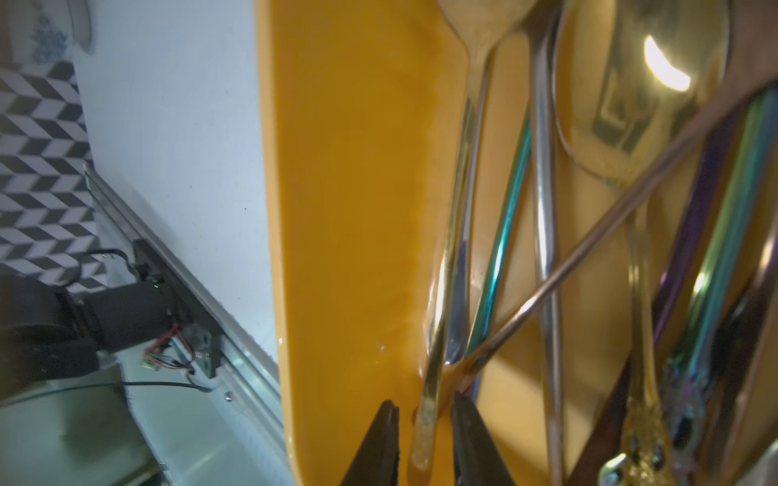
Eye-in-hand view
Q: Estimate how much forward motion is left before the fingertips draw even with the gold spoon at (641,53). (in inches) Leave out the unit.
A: 0.8
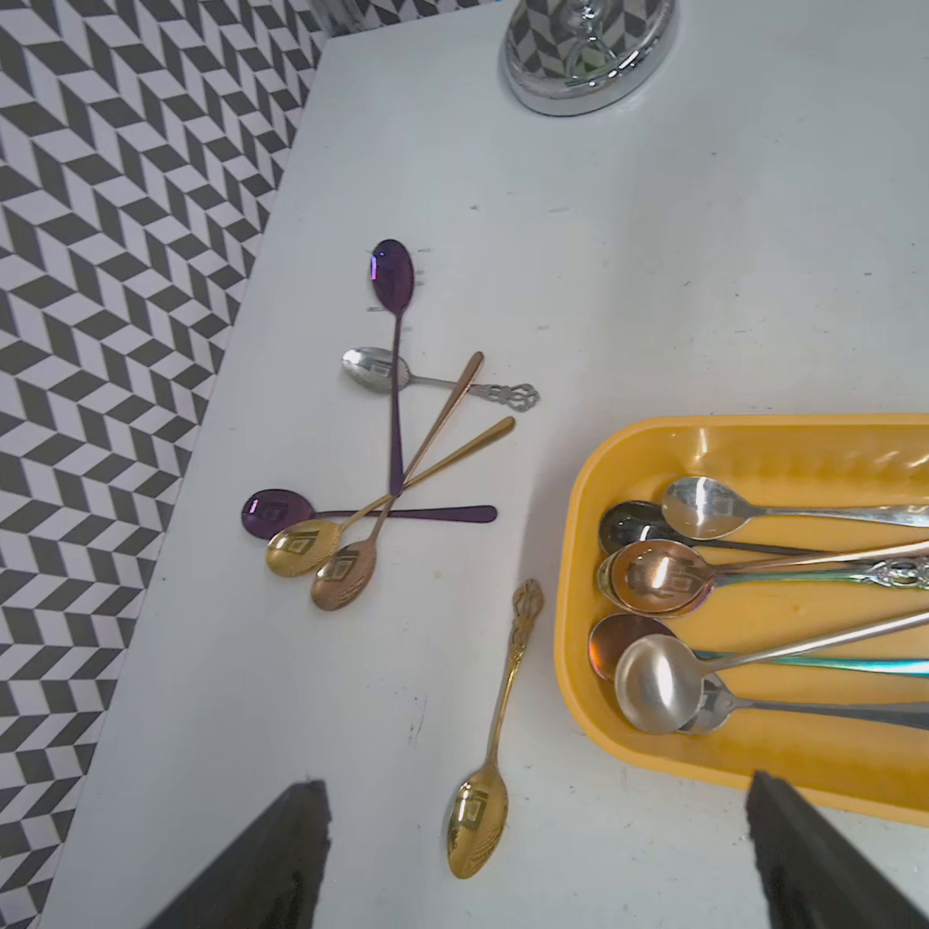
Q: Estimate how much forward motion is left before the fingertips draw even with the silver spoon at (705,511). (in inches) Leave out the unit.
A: 7.7
